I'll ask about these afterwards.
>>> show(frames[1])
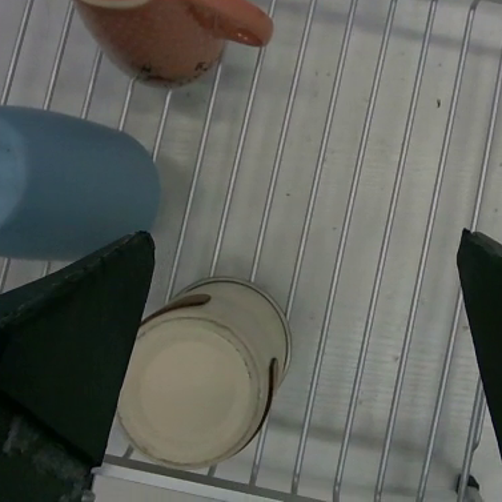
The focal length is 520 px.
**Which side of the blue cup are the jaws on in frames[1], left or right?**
right

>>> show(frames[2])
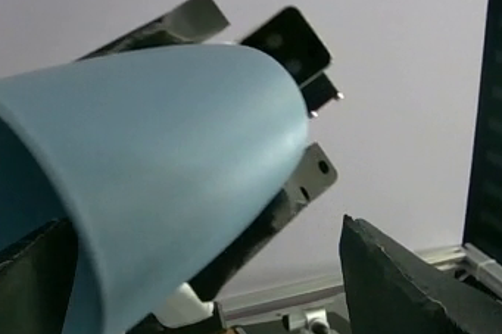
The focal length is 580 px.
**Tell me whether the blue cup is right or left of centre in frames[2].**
left

